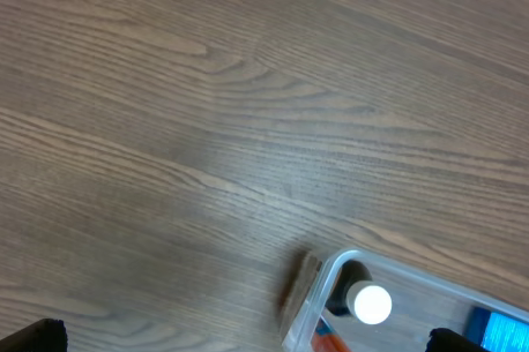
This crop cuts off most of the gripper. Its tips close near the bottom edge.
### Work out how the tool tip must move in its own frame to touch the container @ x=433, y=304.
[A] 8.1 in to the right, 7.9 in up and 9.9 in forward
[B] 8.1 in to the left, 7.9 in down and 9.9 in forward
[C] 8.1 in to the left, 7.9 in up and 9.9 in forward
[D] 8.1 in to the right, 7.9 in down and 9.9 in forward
D

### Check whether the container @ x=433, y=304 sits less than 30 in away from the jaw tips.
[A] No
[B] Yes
B

